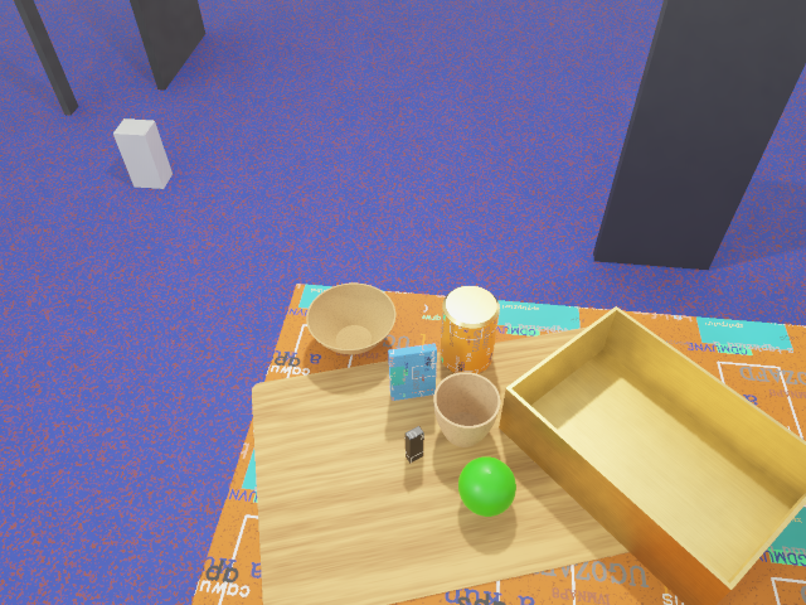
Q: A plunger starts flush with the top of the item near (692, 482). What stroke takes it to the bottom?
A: 3 inches.
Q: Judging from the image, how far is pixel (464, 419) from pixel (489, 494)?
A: 6 inches.
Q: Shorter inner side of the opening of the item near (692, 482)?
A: 8 inches.
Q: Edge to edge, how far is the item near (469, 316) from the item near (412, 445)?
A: 5 inches.
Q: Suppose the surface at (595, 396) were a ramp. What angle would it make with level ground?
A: 0°.
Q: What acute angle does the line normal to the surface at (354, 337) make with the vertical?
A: 0°.
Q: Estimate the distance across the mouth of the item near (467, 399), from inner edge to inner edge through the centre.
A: 3 inches.
